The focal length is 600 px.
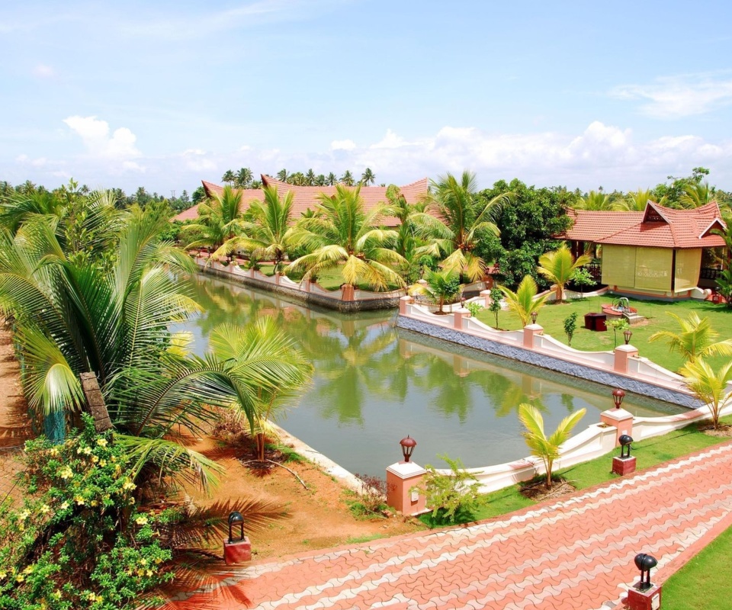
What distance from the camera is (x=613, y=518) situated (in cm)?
654

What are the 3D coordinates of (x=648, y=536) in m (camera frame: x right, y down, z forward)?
(2.86, 2.35, 6.10)

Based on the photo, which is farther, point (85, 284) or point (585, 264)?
point (585, 264)

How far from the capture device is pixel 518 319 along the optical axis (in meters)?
18.2

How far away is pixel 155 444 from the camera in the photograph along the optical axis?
4.87 meters

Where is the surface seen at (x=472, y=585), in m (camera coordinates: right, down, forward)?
(0.94, 2.47, 5.29)

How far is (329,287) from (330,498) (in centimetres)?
1802

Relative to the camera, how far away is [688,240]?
1909cm

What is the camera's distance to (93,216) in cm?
889

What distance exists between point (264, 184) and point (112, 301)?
102ft

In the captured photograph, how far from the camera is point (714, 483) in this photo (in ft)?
24.1

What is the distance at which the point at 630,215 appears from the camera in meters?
21.2

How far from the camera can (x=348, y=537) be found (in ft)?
20.5

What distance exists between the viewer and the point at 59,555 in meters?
4.62

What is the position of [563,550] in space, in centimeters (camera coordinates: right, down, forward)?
(192, 239, 588)

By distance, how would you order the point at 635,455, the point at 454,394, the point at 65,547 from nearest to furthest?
the point at 65,547, the point at 635,455, the point at 454,394

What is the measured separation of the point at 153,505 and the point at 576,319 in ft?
45.7

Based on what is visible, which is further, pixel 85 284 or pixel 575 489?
pixel 575 489

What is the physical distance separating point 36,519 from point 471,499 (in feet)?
13.8

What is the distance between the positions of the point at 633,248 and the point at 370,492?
52.3 feet

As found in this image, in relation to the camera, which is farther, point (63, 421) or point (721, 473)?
point (721, 473)

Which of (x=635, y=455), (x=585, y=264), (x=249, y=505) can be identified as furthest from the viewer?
(x=585, y=264)

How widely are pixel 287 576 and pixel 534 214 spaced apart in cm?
1830
